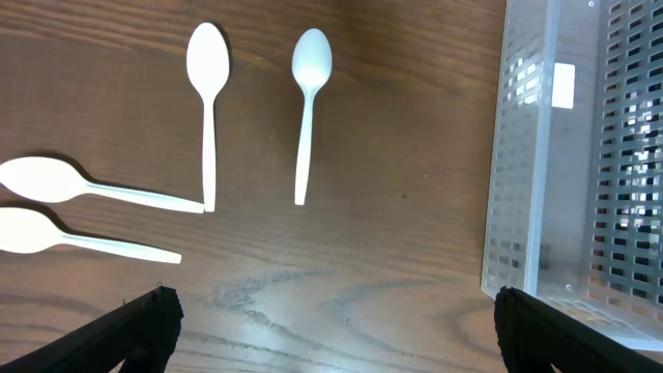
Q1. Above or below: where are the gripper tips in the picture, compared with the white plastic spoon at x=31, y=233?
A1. The gripper tips appear below the white plastic spoon at x=31, y=233 in the picture.

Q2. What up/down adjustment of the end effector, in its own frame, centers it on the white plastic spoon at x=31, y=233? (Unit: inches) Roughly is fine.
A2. You'd move 4 inches down.

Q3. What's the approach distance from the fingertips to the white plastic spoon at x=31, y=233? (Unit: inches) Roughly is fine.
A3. About 7 inches along the axis.

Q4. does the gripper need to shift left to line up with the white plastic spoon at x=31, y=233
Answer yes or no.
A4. Yes.

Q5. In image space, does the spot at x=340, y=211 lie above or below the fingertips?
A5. The spot at x=340, y=211 appears above the fingertips in the frame.

